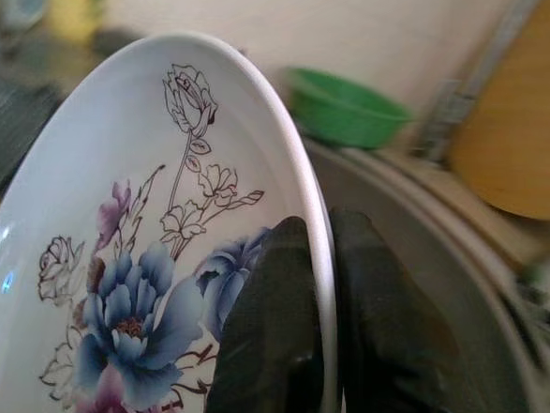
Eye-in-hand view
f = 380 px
depth gap the spot at pixel x=135, y=68 vs the spot at pixel x=236, y=54: 4.2 cm
distance the spot at pixel x=236, y=54 to the spot at pixel x=135, y=68: 6.2 cm
point-to-point distance the spot at pixel x=139, y=220–the spot at pixel x=115, y=38: 31.1 cm
the spot at pixel x=139, y=220 camera depth: 16.1 cm
the spot at pixel x=543, y=399 depth (from camera): 20.1 cm
closer one (the spot at pixel x=363, y=218, the spot at pixel x=115, y=38): The spot at pixel x=363, y=218
